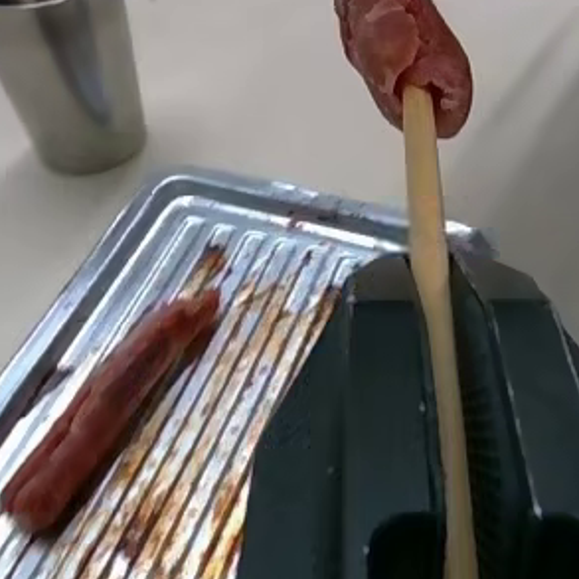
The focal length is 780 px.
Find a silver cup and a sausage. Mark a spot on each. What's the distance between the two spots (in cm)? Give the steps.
Silver cup: pixel (60, 50), depth ≈ 28.9 cm
Sausage: pixel (398, 38), depth ≈ 12.8 cm
Offset in the image plane ≈ 12.2 cm
Depth offset = 28.9 − 12.8 = 16.1 cm
Total distance = √(offset in the image plane² + depth offset²) = √(12.2² + 16.1²) = 20.2 cm
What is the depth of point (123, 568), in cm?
21.3
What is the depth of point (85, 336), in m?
0.27
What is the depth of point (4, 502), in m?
0.22
